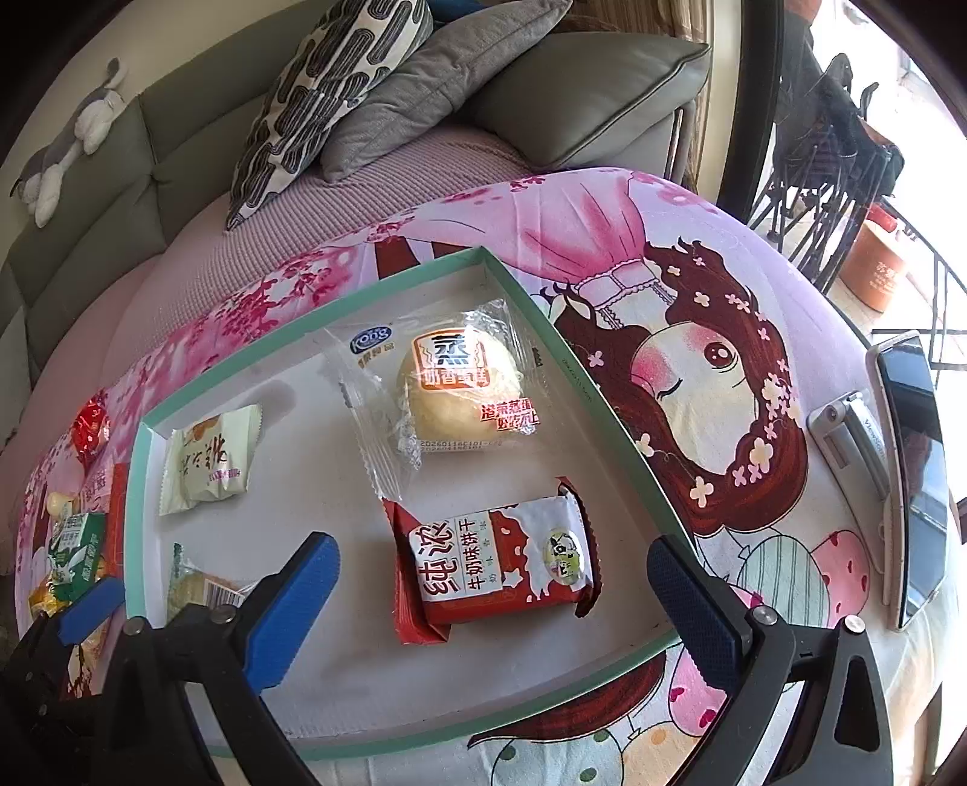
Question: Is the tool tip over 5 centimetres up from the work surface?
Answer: No.

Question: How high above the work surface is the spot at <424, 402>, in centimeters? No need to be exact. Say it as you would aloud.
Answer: Four centimetres.

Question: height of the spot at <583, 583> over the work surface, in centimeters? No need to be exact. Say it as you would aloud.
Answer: Two centimetres.

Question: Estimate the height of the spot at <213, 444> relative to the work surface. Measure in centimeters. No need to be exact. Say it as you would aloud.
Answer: Two centimetres.

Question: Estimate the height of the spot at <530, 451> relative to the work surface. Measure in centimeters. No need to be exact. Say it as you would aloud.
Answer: Zero centimetres.

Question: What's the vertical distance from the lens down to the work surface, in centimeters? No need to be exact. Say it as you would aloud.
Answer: Sixteen centimetres.

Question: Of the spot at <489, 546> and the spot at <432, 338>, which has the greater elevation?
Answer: The spot at <432, 338>.

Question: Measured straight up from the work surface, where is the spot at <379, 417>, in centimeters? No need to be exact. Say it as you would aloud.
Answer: Four centimetres.

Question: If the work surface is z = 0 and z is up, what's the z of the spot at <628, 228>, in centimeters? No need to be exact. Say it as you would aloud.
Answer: Zero centimetres.

